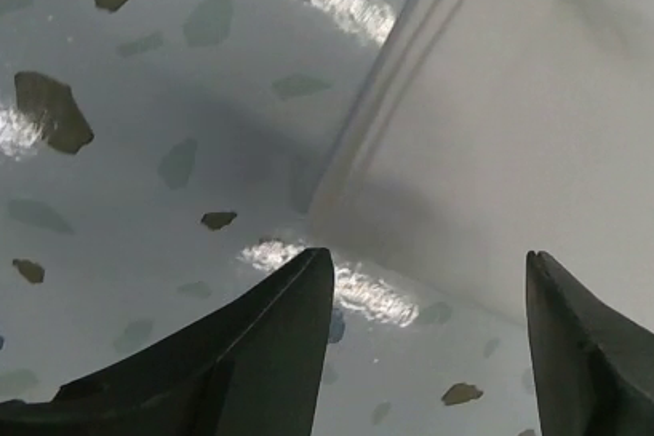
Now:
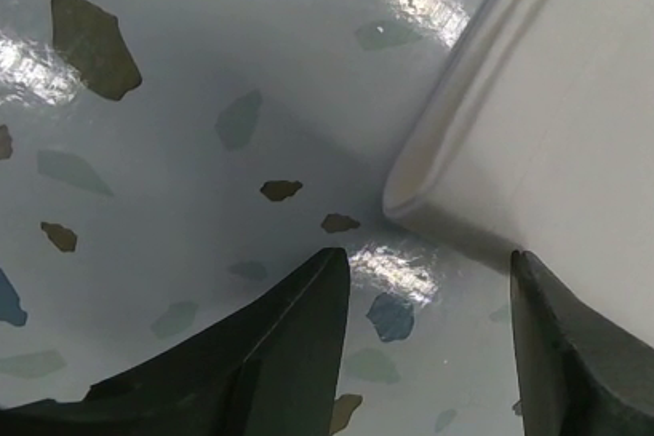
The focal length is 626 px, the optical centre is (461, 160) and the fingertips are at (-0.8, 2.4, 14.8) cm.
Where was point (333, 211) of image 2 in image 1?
[265, 235]
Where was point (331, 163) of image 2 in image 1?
[261, 194]
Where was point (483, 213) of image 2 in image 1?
[396, 228]
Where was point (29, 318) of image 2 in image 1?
[5, 342]
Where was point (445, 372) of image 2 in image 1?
[377, 370]
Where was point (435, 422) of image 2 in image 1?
[372, 415]
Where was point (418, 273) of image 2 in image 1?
[344, 284]
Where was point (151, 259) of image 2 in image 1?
[109, 285]
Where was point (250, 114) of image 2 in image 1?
[188, 158]
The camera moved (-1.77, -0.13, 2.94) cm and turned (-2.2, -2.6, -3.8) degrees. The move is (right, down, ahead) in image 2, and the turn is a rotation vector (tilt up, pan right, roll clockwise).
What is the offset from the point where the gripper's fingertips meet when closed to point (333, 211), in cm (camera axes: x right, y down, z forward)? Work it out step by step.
Same point in image 1: (265, 235)
Lens distortion: small
Without the rotation = (265, 235) rotated by (2.2, 2.6, 3.8) degrees = (293, 198)
Shift in x = 293 - 333 = -40 px
Pixels from centre = 293 - 461 = -168 px
Depth = (focal length · move right - pixels from centre · move ahead) / shift = (626 · (-1.77) - (-168) · 2.94) / (-40) = (-1108.02 - (-493.92)) / (-40) = -614.1 / (-40) = 15.4 cm
Right of the camera = (x - centre x) · depth / focal length = (333 - 461) · 15.4 / 626 = -3.1 cm
Down from the camera = (y - centre y) · depth / focal length = (211 - 160) · 15.4 / 626 = 1.3 cm
From the fingertips = (right, down, depth) - fingertips = (-3.1, 1.3, 15.4) - (-0.8, 2.4, 14.8) = (-2.3, -1.1, 0.6) cm
Between the fingers? maybe
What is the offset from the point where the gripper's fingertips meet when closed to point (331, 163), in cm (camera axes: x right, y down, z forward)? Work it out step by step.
Same point in image 1: (261, 194)
Lens distortion: small
Without the rotation = (261, 194) rotated by (2.2, 2.6, 3.8) degrees = (291, 157)
Shift in x = 291 - 331 = -40 px
Pixels from centre = 291 - 461 = -170 px
Depth = (focal length · move right - pixels from centre · move ahead) / shift = (626 · (-1.77) - (-170) · 2.94) / (-40) = (-1108.02 - (-499.8)) / (-40) = -608.22 / (-40) = 15.2 cm
Right of the camera = (x - centre x) · depth / focal length = (331 - 461) · 15.2 / 626 = -3.2 cm
Down from the camera = (y - centre y) · depth / focal length = (163 - 160) · 15.2 / 626 = 0.1 cm
From the fingertips = (right, down, depth) - fingertips = (-3.2, 0.1, 15.2) - (-0.8, 2.4, 14.8) = (-2.4, -2.3, 0.4) cm
Between the fingers? no
